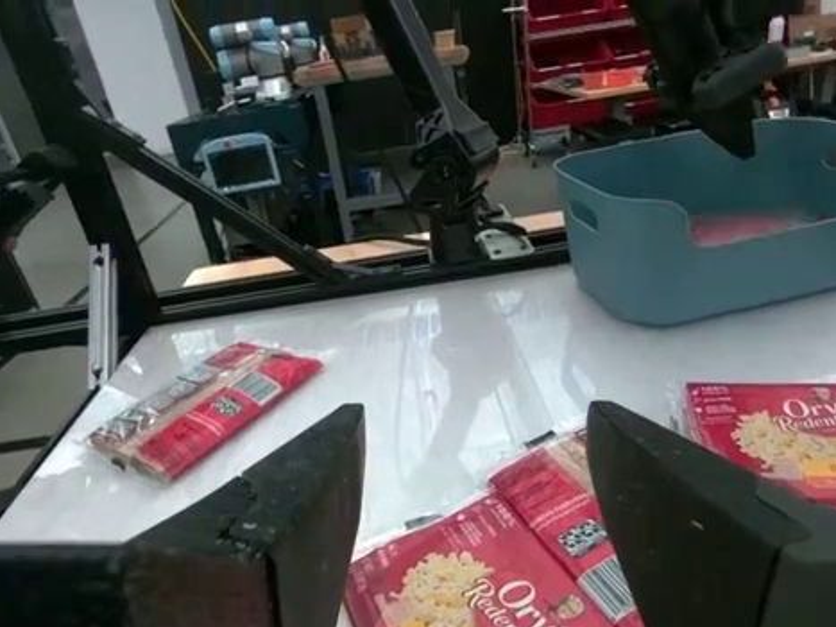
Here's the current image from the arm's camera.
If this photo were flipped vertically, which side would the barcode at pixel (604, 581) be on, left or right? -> right
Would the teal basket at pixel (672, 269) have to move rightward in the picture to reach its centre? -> no
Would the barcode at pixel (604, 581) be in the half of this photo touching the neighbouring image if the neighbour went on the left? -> no
